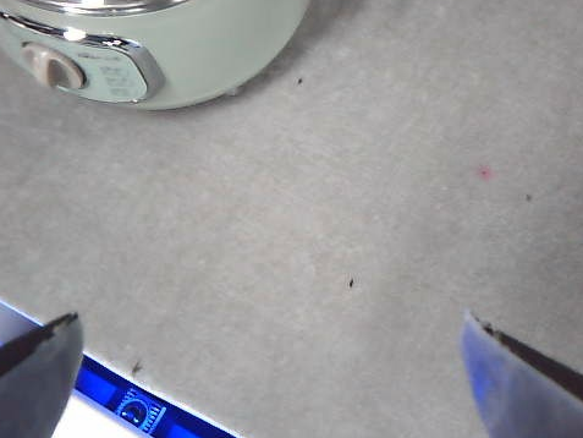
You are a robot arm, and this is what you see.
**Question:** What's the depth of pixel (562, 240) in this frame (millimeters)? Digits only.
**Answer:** 412

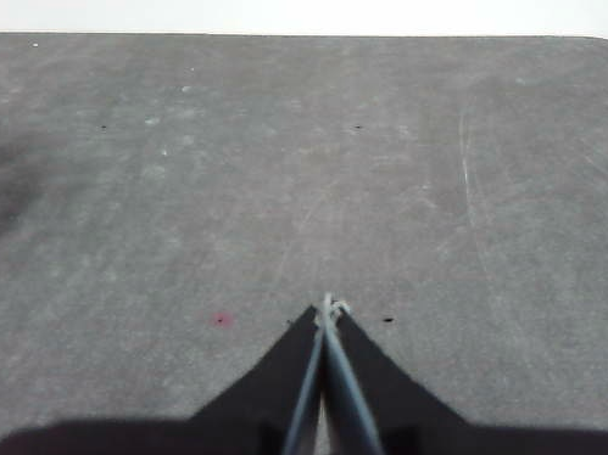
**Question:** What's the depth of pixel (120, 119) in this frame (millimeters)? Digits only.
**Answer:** 500

